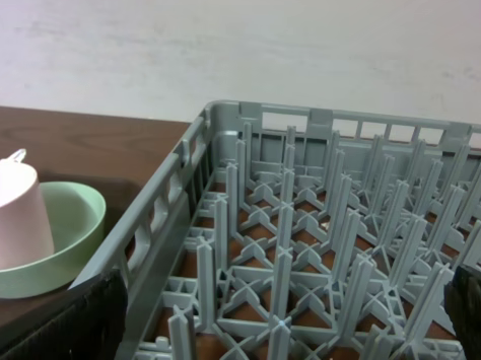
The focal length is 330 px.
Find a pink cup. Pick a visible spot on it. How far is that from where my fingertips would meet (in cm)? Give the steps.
Where the fingertips would meet: at (280, 296), depth ≈ 9.5 cm
Pink cup: at (5, 233), depth ≈ 23.8 cm
Forward = object depth − fingertip depth = 23.8 − 9.5 = 14.3 cm
Right of the fingertips ≈ -20.1 cm
Down from the fingertips ≈ 0.7 cm
Straight-line distance = √(forward² + right² + down²) = √(14.3² + (-20.1)² + 0.7²) = 24.7 cm
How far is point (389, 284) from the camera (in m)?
0.298
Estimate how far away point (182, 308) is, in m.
0.266
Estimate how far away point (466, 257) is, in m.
0.278
